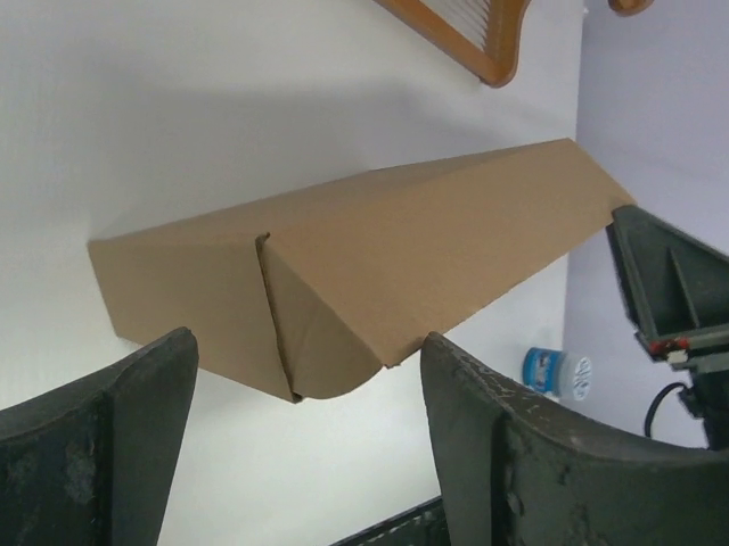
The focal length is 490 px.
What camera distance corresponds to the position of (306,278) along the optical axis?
0.502ft

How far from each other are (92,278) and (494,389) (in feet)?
0.875

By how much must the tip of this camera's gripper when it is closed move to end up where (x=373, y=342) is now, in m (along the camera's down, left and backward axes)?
(0.003, -0.020, 0.000)

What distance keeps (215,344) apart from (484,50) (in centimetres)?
51.3

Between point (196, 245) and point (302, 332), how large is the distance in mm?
60

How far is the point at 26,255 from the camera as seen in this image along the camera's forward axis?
0.845ft

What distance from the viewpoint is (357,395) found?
0.458m

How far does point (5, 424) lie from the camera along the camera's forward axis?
69 millimetres

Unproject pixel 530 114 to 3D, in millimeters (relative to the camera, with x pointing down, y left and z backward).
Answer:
(-213, -220, -676)

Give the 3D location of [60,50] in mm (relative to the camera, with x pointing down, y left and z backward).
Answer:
(-127, 172, -265)

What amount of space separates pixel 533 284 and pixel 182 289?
59.4 cm

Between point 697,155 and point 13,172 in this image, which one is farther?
point 697,155

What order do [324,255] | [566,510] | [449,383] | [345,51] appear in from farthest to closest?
[345,51], [324,255], [449,383], [566,510]

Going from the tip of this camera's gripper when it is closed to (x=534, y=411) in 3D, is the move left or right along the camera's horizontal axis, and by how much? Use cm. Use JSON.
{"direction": "right", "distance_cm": 4.7}

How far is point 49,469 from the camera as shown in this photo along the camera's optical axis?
2.58 inches

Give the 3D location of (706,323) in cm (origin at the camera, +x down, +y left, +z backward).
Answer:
(2.9, -19.8, -29.9)

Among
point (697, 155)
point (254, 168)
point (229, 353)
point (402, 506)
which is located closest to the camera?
point (229, 353)

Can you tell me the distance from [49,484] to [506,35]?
24.60 inches

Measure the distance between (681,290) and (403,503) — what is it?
0.351m

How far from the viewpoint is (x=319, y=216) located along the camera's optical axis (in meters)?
0.173

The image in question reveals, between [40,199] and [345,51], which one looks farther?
[345,51]

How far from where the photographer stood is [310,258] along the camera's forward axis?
15.8 centimetres

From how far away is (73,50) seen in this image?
269mm

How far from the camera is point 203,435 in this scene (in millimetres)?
344

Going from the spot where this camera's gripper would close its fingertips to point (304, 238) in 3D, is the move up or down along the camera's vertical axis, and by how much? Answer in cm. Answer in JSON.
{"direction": "up", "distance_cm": 3.0}

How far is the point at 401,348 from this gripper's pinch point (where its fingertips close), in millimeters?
30

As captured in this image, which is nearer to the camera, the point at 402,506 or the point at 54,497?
the point at 54,497
